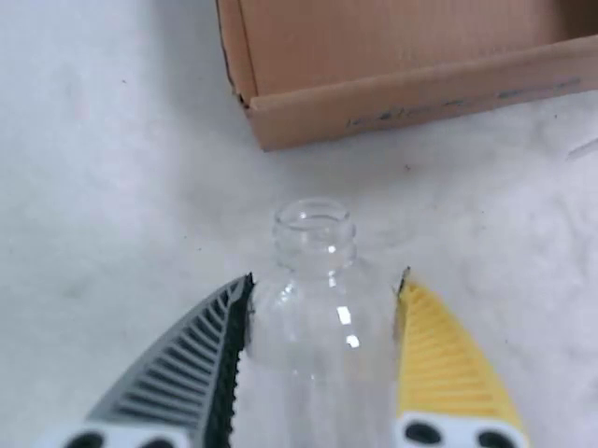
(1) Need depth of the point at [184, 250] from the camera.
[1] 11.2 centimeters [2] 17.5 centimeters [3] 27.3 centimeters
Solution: 2
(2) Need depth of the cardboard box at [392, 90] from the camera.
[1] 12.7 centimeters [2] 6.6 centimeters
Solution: 1
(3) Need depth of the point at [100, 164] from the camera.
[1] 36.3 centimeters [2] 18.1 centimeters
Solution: 2
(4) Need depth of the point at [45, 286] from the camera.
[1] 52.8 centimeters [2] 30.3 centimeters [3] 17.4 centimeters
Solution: 3
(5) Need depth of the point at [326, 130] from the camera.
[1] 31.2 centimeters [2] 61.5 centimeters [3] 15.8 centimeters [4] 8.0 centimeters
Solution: 3
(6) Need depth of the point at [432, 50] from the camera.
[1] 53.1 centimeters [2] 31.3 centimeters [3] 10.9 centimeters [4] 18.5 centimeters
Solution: 4
